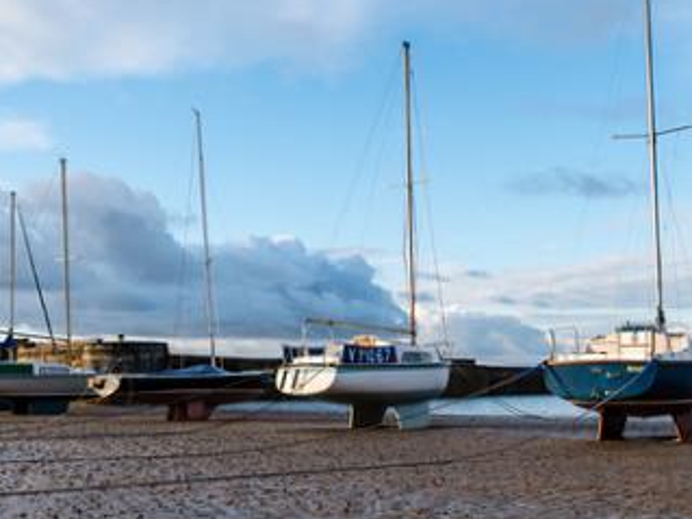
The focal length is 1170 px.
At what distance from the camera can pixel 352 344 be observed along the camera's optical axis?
1250 inches

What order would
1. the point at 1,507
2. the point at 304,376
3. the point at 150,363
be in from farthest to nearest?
1. the point at 150,363
2. the point at 304,376
3. the point at 1,507

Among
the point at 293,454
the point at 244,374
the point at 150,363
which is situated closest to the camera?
the point at 293,454

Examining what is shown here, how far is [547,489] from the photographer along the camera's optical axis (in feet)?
54.8

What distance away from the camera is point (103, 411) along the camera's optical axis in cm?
4859

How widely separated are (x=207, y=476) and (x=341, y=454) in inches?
205

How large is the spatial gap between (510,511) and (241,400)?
87.6ft

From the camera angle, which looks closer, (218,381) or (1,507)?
(1,507)

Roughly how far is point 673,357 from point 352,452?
7.71 metres

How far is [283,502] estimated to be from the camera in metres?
15.0

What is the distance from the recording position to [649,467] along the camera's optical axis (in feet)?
66.9

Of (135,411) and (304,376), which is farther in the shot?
(135,411)

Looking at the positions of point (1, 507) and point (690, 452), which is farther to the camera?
point (690, 452)

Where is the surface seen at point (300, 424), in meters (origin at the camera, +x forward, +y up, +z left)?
(36.76, -5.17, 1.44)

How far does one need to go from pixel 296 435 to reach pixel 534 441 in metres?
6.49

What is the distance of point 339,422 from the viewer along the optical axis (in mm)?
37952

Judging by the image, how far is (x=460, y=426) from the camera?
3408cm

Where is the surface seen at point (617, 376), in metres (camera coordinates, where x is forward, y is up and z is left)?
(26.29, -2.59, -5.99)

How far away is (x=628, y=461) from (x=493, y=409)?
102ft

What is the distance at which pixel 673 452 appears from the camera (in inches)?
943

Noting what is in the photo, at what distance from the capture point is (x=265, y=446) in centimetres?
2587

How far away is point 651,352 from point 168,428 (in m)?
14.4

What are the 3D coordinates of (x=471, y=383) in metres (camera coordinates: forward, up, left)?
(77.79, -8.15, -8.27)
